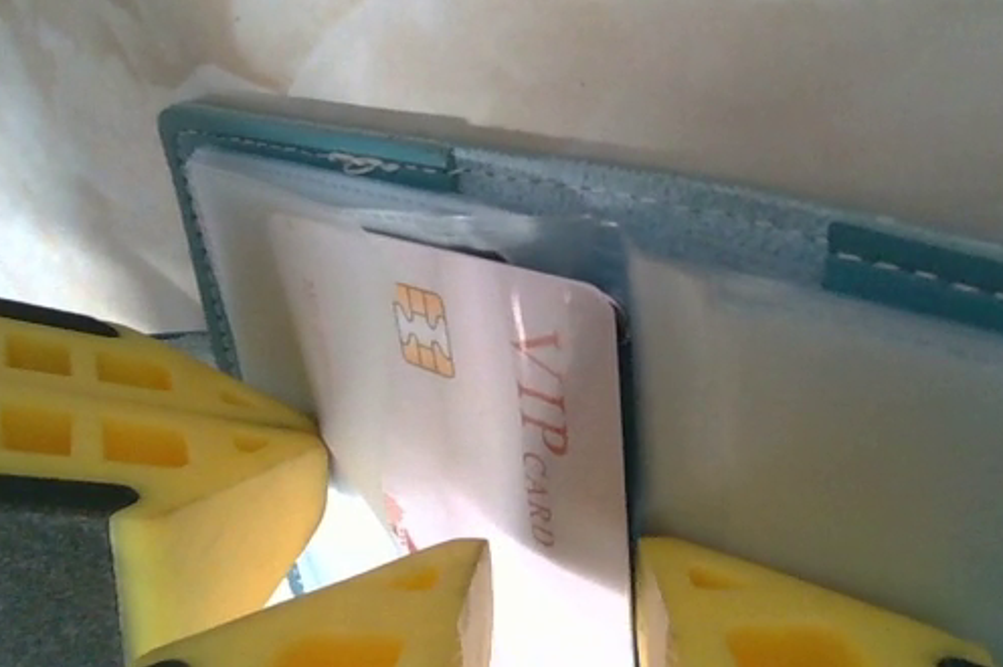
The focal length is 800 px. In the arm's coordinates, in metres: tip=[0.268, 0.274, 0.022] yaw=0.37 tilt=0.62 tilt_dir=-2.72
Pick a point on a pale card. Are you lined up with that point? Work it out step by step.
Pale card: at (500, 389)
Spot straight below the gripper: (581, 558)
Error right in the image ≈ -0.012 m
Error up in the image ≈ 0.020 m
Image right, in the arm's axes = (cos(yaw), sin(yaw)) = (cos(0.37), sin(0.37)) = (0.932, 0.362)
Image up, in the arm's axes = (-sin(yaw), cos(yaw)) = (-0.362, 0.932)
Move = error right * image right + error up * image up = -0.012 * (0.932, 0.362) + 0.020 * (-0.362, 0.932) = (-0.018, 0.014) m
New position = tip + move = (0.268, 0.274) + (-0.018, 0.014) = (0.250, 0.288) m
Length of the move = sqrt((-0.018)^2 + 0.014^2) = 0.023 m
Lined up (within 0.02 m)? 0.023 >= 0.02, so no
